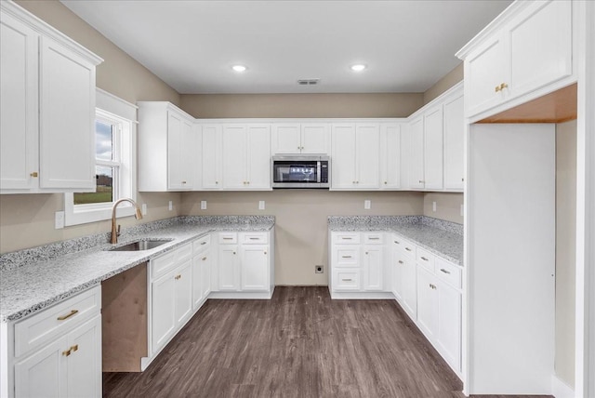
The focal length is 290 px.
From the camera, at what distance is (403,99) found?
4273mm

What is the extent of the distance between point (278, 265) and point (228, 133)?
6.70ft

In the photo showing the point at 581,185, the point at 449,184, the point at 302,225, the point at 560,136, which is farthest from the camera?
the point at 302,225

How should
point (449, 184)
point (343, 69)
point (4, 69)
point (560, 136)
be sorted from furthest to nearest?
1. point (343, 69)
2. point (449, 184)
3. point (560, 136)
4. point (4, 69)

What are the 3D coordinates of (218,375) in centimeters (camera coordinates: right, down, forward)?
(-62, 137, 224)

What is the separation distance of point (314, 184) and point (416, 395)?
99.7 inches

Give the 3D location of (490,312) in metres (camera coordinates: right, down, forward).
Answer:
(1.32, 0.78, 1.97)

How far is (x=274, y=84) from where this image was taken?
3.87 m

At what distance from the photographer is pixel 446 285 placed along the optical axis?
2.30 m

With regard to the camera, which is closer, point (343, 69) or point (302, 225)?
point (343, 69)

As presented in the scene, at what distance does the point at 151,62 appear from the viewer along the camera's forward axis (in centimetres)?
322

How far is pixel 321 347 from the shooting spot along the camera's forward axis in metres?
2.64

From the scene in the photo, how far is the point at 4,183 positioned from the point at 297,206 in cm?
322

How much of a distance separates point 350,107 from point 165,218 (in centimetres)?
303

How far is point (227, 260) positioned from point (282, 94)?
251cm

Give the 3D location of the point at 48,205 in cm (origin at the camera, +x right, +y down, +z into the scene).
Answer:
(-179, 5, 208)

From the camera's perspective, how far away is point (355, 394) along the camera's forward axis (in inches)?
80.1

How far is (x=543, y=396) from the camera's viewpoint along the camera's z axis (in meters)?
1.98

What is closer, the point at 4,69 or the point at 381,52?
the point at 4,69

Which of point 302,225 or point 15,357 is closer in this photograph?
point 15,357

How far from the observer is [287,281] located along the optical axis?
4301mm

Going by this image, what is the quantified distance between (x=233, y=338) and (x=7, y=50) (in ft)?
8.64

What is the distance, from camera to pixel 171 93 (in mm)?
4047
